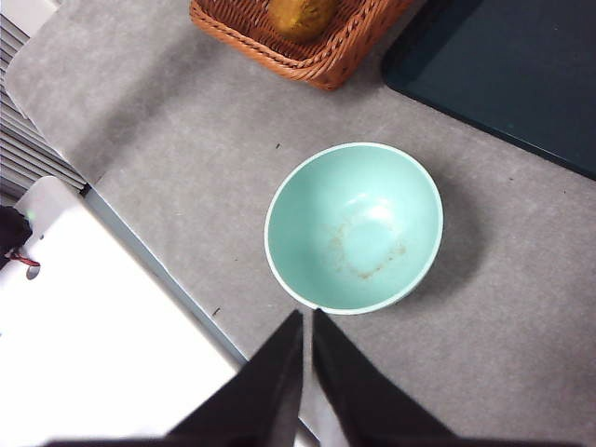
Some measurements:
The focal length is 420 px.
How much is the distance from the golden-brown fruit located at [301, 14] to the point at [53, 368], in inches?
approx 15.4 inches
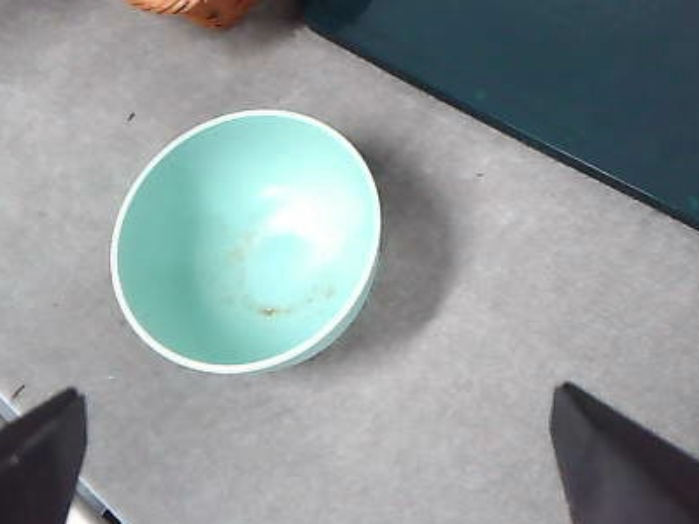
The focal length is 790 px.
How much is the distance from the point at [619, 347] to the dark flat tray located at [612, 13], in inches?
approx 6.6 inches
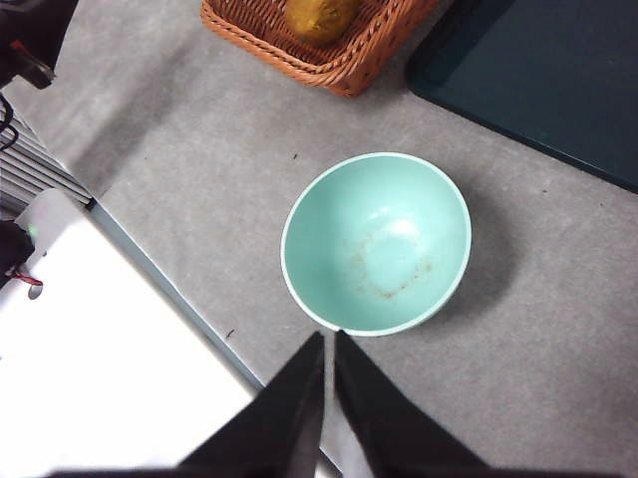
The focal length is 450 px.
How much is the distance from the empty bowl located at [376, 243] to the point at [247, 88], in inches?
approx 8.6 inches
